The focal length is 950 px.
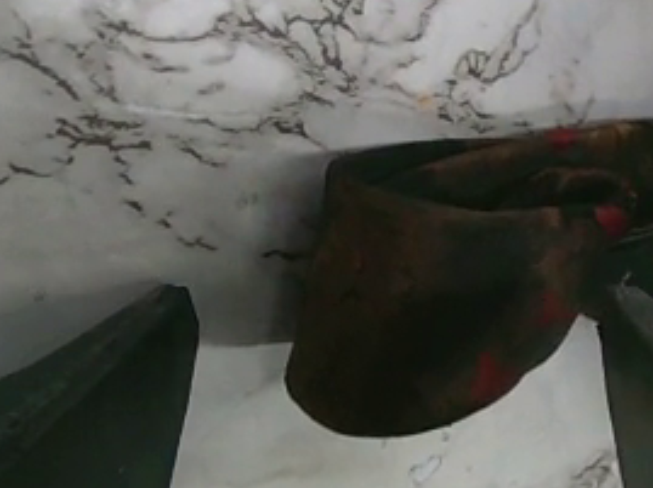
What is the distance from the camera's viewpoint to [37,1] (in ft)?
0.43

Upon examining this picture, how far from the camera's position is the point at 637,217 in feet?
0.71

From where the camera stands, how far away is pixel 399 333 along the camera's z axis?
0.15 meters

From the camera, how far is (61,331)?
0.15m

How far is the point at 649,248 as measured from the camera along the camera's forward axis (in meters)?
0.20

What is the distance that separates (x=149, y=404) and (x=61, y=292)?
0.02 metres

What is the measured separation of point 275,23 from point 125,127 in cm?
3.1

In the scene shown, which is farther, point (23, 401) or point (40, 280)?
point (40, 280)

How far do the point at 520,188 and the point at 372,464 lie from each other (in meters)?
0.06

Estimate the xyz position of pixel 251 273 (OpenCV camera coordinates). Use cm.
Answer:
(-1.2, 0.5, 16.6)

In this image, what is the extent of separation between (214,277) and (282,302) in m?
0.02

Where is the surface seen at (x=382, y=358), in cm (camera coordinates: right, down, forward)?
(0.9, 1.8, 15.6)

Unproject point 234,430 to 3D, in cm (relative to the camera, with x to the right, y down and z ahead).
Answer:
(-1.6, 3.3, 17.2)

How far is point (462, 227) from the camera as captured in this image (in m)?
0.15

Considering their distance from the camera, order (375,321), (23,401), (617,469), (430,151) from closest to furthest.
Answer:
(23,401) → (375,321) → (430,151) → (617,469)

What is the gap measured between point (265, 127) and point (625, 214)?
0.09 meters

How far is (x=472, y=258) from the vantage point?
0.498 feet

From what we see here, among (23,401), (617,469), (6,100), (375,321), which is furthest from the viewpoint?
(617,469)

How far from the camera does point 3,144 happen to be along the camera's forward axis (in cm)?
13.3

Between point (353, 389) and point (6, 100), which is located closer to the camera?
point (6, 100)

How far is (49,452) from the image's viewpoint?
0.327 feet
